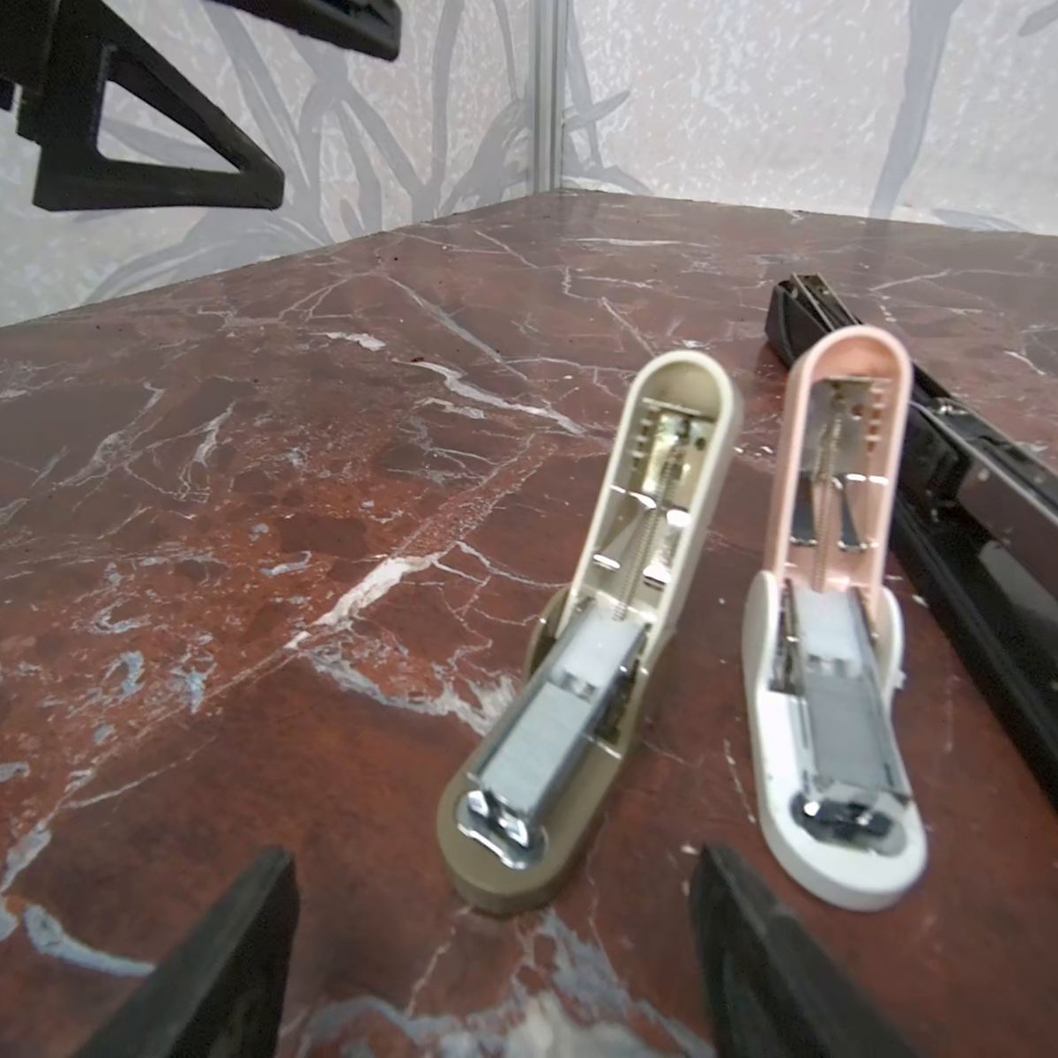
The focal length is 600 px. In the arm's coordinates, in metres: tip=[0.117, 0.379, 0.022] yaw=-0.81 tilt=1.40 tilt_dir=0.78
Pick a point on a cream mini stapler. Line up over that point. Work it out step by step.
Cream mini stapler: pixel (523, 799)
Spot straight below the gripper: (491, 938)
Offset right in the image ≈ 0.007 m
Offset up in the image ≈ 0.014 m
Image right, in the arm's axes = (cos(yaw), sin(yaw)) = (cos(-0.81), sin(-0.81)) = (0.689, -0.724)
Image up, in the arm's axes = (-sin(yaw), cos(yaw)) = (0.724, 0.689)
Move = offset right * image right + offset up * image up = 0.007 * (0.689, -0.724) + 0.014 * (0.724, 0.689) = (0.015, 0.005) m
Target = tip + move = (0.117, 0.379) + (0.015, 0.005) = (0.132, 0.384) m
Length of the move = sqrt(0.015^2 + 0.005^2) = 0.016 m
Already lined up (within 0.02 m)? 0.016 < 0.02, so yes
